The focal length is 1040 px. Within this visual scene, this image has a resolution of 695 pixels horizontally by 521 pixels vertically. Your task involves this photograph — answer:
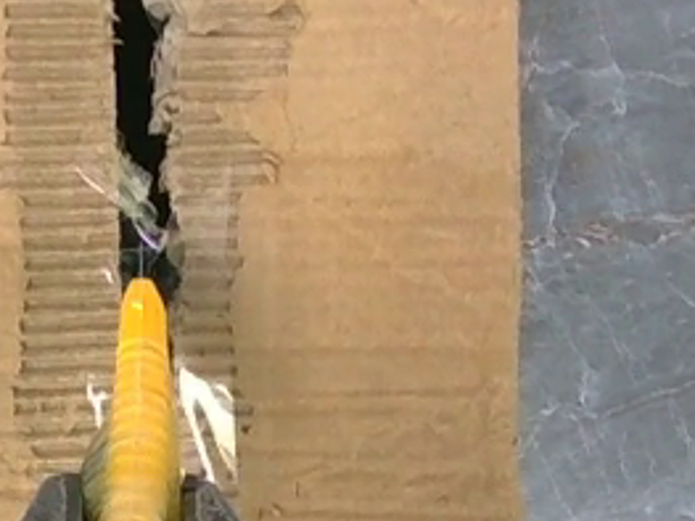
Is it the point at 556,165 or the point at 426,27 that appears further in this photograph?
the point at 556,165

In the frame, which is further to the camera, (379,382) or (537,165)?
(537,165)

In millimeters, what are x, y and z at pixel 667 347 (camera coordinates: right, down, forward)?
(111, 32, 392)

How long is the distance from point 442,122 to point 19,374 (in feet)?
0.306

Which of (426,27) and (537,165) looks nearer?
(426,27)

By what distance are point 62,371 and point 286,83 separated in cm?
6.9

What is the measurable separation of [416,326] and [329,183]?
0.032 m

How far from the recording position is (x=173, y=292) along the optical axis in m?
0.195

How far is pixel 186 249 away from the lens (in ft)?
0.647

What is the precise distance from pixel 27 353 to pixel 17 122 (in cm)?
4.5

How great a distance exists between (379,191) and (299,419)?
0.045 metres

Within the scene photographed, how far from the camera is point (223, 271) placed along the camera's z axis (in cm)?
19.8

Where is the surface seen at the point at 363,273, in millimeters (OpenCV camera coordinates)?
(2, 3, 201)

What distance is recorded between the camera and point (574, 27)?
0.398 m

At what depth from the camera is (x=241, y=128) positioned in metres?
0.200

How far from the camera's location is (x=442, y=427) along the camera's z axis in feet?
0.653

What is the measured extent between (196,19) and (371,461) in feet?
0.294

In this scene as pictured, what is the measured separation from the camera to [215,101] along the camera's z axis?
0.200 meters

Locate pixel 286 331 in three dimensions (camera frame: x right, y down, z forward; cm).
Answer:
(-1.2, 1.4, 19.7)

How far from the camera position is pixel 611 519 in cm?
38.3

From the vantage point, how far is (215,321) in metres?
0.196
